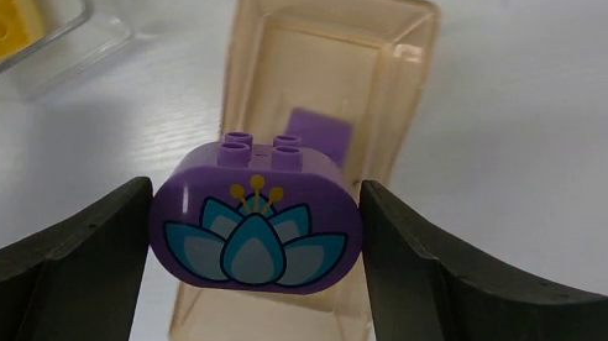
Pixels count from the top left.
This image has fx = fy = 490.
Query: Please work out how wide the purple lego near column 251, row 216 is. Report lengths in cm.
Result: 6.0
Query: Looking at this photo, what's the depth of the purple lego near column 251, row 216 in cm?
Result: 13.9
